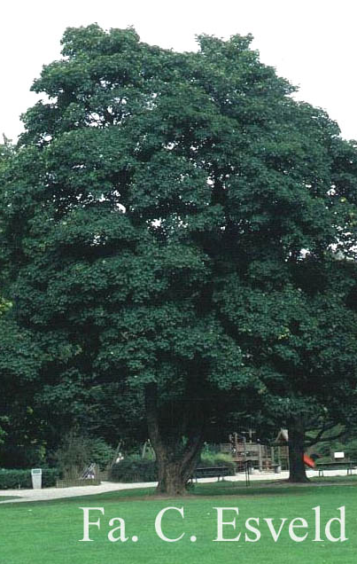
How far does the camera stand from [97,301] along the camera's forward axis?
2817 centimetres

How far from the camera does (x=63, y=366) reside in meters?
29.8

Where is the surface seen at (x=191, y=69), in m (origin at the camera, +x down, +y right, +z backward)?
(-6.62, 0.41, -30.69)

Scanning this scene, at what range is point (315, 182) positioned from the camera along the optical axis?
100.0 ft

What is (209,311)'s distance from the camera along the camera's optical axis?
2952 cm

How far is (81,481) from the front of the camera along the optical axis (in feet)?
156

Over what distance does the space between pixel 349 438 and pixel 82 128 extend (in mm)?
37823

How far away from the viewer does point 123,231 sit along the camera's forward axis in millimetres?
27938

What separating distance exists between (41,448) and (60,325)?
26.0 metres

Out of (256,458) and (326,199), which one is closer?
(326,199)

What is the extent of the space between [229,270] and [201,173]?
3042 mm

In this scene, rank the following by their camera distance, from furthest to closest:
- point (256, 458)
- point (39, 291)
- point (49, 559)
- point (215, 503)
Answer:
point (256, 458)
point (39, 291)
point (215, 503)
point (49, 559)

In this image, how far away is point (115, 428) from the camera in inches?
1446

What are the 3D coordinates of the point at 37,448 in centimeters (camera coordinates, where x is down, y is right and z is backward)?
(920, -780, -5444)

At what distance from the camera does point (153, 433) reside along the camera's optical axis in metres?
30.6

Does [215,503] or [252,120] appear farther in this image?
[252,120]

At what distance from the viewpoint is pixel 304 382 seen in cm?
3111

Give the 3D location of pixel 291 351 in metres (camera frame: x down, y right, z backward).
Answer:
(2.00, 3.24, -28.31)

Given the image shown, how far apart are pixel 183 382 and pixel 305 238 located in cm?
580

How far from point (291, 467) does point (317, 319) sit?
1351 cm

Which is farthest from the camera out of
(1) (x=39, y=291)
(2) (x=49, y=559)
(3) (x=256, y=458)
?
(3) (x=256, y=458)

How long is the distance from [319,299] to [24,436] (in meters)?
22.7
